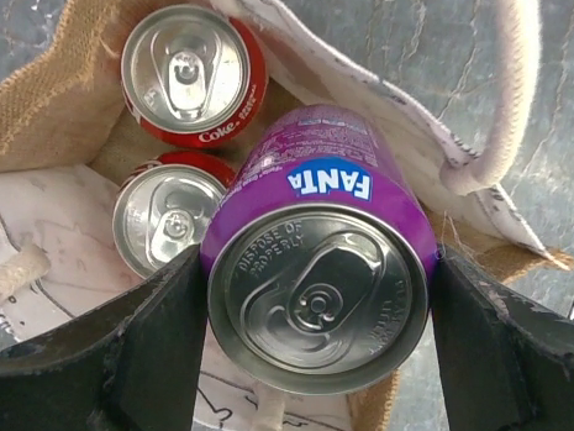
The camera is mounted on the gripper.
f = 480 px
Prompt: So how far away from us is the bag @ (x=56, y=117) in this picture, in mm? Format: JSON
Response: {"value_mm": 204}

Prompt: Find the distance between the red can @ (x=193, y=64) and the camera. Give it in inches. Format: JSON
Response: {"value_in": 7.9}

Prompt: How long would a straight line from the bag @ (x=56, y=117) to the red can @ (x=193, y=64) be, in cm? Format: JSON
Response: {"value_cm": 6.3}

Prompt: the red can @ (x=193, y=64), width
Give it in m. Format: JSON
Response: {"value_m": 0.060}

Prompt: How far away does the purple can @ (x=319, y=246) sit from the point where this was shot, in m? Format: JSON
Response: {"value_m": 0.112}

